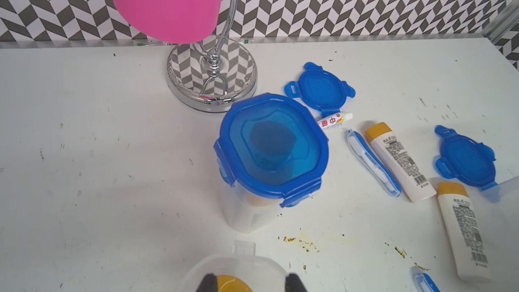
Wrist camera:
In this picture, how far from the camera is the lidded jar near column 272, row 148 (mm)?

195mm

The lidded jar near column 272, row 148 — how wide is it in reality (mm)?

87mm

